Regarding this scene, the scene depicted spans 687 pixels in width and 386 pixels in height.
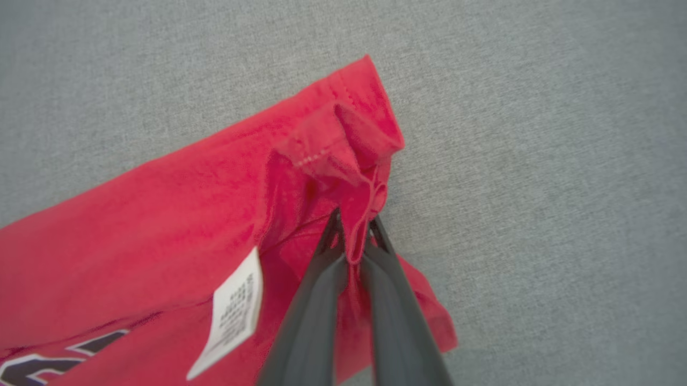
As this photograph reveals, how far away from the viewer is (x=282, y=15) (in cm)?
16.2

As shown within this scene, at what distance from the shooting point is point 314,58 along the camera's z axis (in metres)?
0.154

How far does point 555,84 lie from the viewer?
0.145 m

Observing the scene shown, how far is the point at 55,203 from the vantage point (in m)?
0.144

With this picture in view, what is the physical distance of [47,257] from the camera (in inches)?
5.47

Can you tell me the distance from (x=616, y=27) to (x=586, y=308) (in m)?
0.169

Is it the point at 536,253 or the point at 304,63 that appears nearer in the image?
the point at 536,253

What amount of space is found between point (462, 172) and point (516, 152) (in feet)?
0.103

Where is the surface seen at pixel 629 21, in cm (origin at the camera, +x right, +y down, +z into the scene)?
(18.1, -10.8, 15.2)

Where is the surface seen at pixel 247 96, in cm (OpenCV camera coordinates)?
(-5.4, -5.5, 15.1)

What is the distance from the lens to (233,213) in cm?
13.9

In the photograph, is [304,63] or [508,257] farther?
[304,63]

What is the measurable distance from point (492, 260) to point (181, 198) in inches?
6.56

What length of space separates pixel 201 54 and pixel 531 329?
238 millimetres

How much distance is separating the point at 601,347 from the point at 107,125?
296mm

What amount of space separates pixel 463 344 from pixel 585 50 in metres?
0.181

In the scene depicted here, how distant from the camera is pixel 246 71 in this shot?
154mm

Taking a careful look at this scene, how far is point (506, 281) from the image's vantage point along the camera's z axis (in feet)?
0.430

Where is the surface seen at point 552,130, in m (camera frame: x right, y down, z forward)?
(0.114, -0.033, 0.140)

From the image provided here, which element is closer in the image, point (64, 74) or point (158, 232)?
point (158, 232)

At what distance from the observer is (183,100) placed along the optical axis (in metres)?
0.152
